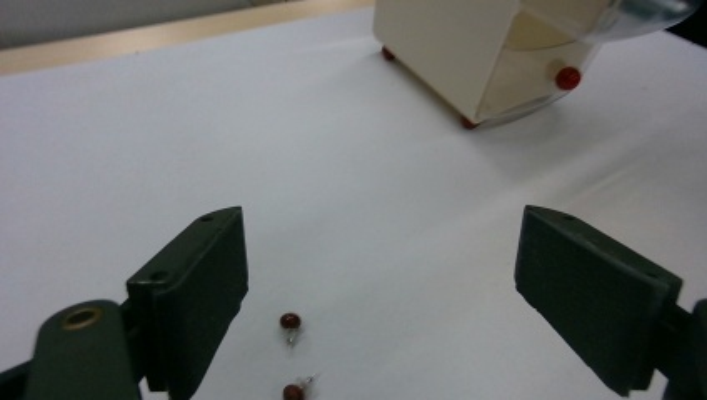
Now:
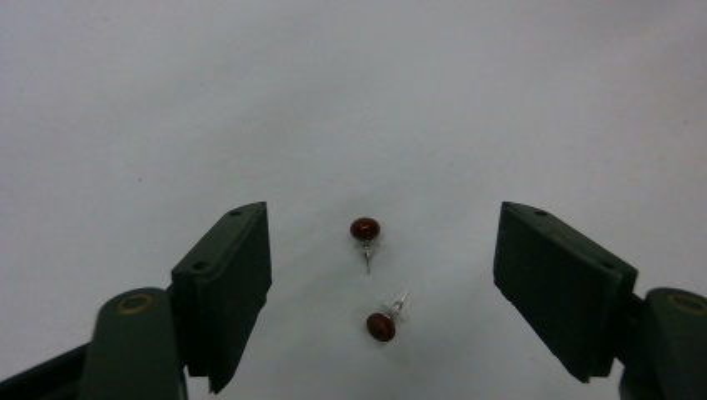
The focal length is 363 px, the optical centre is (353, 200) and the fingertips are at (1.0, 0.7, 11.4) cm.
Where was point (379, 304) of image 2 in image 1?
[294, 378]
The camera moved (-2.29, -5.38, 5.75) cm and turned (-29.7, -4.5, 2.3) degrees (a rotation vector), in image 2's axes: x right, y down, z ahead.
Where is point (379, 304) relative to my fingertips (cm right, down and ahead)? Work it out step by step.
Match in image 1: (294, 378)
Lens distortion: small
With the camera's turn undone = (294, 378) rotated by (29.7, 4.5, -2.3) degrees = (331, 178)
Shift in y = 178 − 304 = -126 px
Pixels from centre = 178 − 200 = -22 px
Depth = (focal length × move down − pixels from centre × move ahead) ÷ shift = (363 × (-5.38) − (-22) × 5.75) ÷ (-126) = (-1952.94 − (-126.5)) ÷ (-126) = -1826.44 ÷ (-126) = 14.5 cm
Right of the camera = (x − centre x) × depth ÷ focal length = (379 − 353) × 14.5 ÷ 363 = 1.0 cm
Down from the camera = (y − centre y) × depth ÷ focal length = (304 − 200) × 14.5 ÷ 363 = 4.2 cm
From the fingertips = (right, down, depth) − fingertips = (1.0, 4.2, 14.5) − (1.0, 0.7, 11.4) = (0.0, 3.5, 3.1) cm
Would the fingertips close on that exact spot? no
